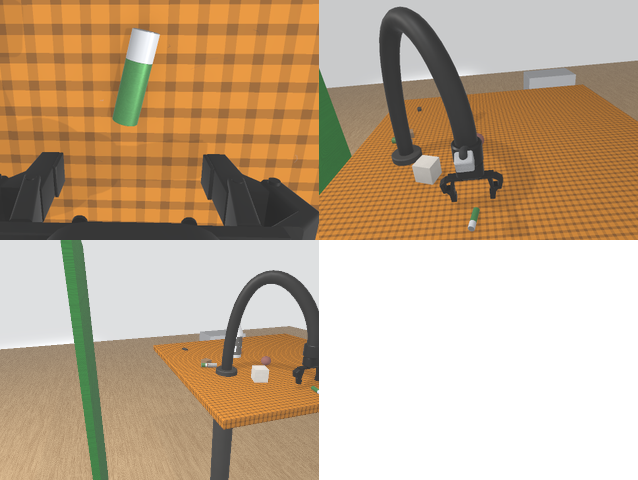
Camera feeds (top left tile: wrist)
Tell me the sideways distance I'd have to cover to line up with the battery. (Unit: centimetres) Digits only. Positive means right.
=> 0.1
How far is it, along the gripper's heading, from the fingertips to the battery (centimetres)? Digits only.
=> 0.7
